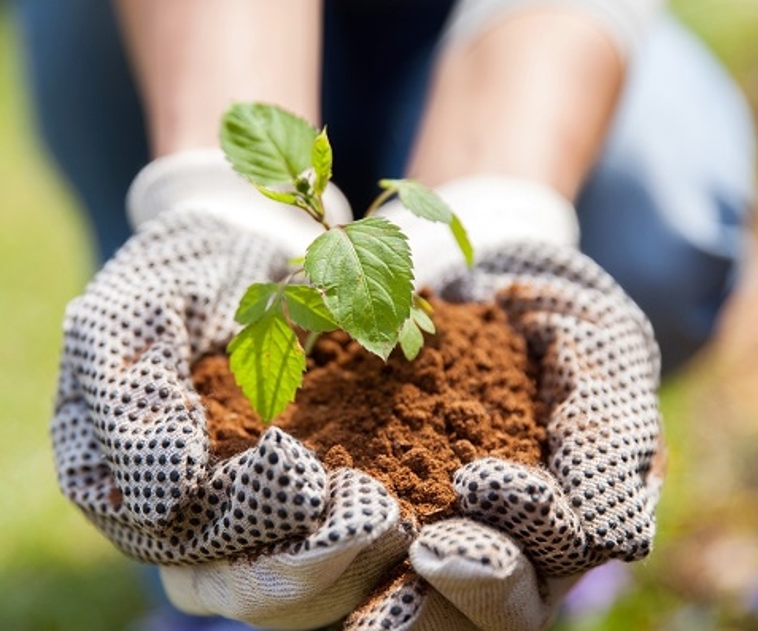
Looking at this photo, is the glove cuff seen at (224, 197) or the gardening glove seen at (161, 429) farther from where the picture was taken? the glove cuff
Find the distance between the glove cuff seen at (224, 197) and the glove with polka dot grip seen at (576, 476). about 7.0 inches
Could you estimate how far the seedling is from the camera? about 17.9 inches
Give the depth of the surface at (595, 450) relative to the camera. about 18.8 inches
Not the pixel distance, the real one: how far is the seedling seen at (329, 263) from the surface at (626, 328)? about 4.7 inches
Camera-to-glove with polka dot grip seen at (576, 476) range? about 18.6 inches
